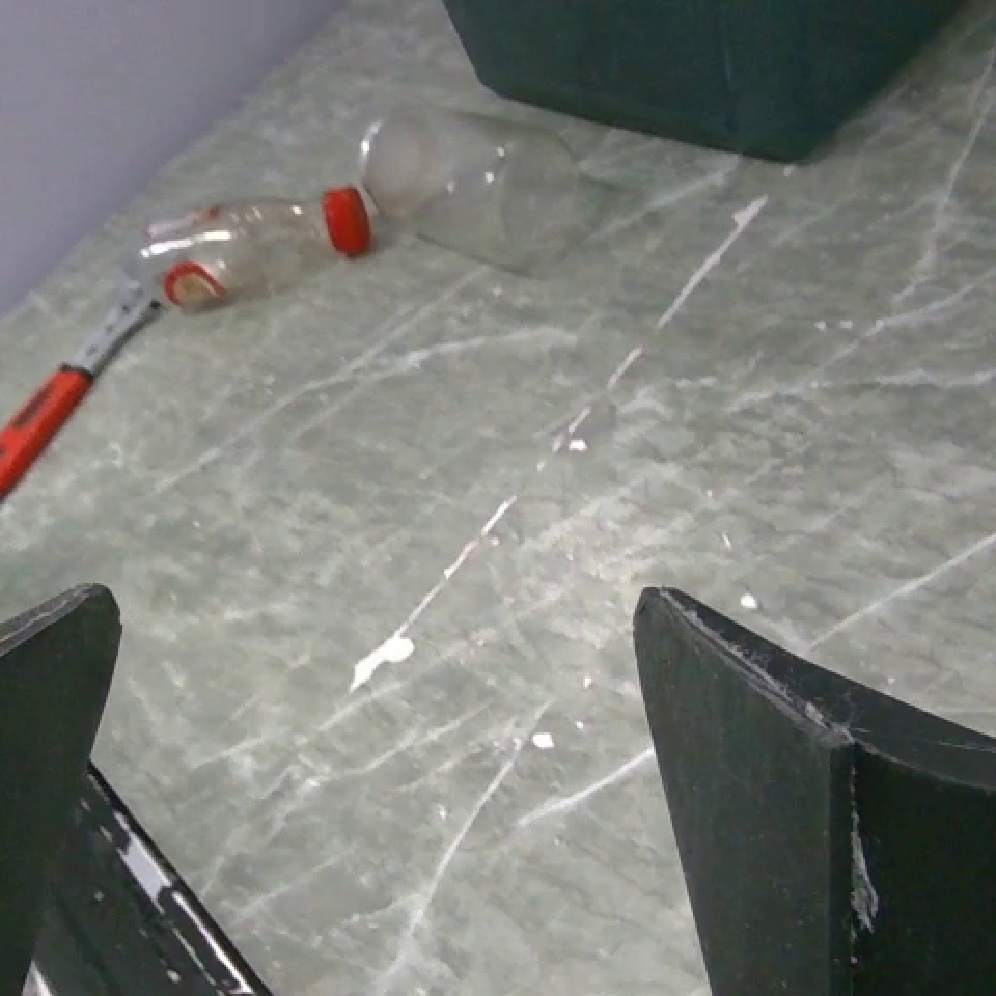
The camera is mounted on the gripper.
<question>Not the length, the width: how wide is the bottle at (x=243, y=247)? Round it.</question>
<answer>The physical width of the bottle at (x=243, y=247) comes out to 6 centimeters.</answer>
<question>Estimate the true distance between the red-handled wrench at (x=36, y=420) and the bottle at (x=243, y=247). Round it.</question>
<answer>The red-handled wrench at (x=36, y=420) and the bottle at (x=243, y=247) sit about 18 centimeters from each other.</answer>
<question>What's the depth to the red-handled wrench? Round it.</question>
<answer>The distance from the camera to the red-handled wrench is 58 centimeters.</answer>
